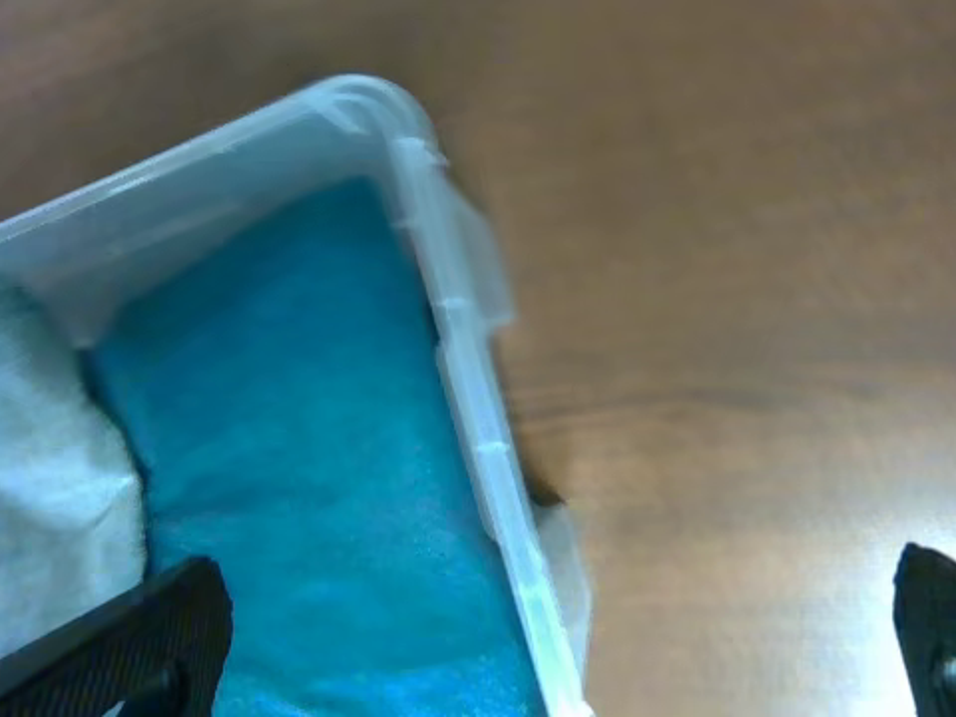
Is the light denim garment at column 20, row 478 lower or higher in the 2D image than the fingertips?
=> In the 2D image, the light denim garment at column 20, row 478 appears higher than the fingertips.
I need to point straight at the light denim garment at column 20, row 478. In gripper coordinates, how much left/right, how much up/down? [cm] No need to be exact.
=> The sideways and vertical offset from the gripper's axis to the light denim garment at column 20, row 478 is 24cm left and 10cm down.
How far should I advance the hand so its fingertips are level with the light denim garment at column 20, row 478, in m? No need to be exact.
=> The approach depth from the fingertips to the light denim garment at column 20, row 478 is about 0.17m.
